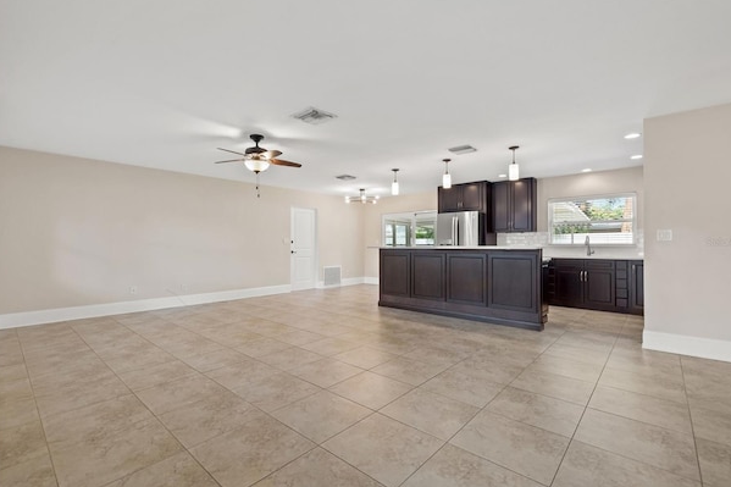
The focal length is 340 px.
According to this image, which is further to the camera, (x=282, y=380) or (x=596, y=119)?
(x=596, y=119)

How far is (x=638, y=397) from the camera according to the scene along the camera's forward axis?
8.62 ft

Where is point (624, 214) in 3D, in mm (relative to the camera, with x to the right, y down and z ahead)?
(4590, -521, 6177)

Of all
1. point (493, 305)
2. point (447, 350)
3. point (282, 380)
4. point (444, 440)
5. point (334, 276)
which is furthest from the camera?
point (334, 276)

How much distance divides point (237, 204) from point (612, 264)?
7033mm

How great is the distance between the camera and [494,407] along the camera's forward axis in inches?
96.2

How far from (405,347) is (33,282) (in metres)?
5.30

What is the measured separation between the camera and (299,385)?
2.80 m

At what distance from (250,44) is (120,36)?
85cm

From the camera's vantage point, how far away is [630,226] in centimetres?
614

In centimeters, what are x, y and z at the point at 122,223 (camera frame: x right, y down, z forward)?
(-404, -32, 559)

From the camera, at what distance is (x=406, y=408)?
2421 mm

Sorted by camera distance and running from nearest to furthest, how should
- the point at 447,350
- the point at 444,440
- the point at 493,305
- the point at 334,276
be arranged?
the point at 444,440, the point at 447,350, the point at 493,305, the point at 334,276

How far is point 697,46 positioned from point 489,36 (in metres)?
1.52

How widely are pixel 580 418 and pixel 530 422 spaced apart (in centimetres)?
38

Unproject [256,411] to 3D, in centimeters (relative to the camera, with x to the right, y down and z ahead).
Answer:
(-76, 117, 237)

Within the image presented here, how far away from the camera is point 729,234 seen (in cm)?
344

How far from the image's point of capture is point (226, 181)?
6997 millimetres

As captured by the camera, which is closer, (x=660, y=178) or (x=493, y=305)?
(x=660, y=178)

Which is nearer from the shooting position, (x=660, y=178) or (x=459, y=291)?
(x=660, y=178)

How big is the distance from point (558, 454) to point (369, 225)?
852cm

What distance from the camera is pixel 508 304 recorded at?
15.8 ft

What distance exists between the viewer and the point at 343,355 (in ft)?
11.5
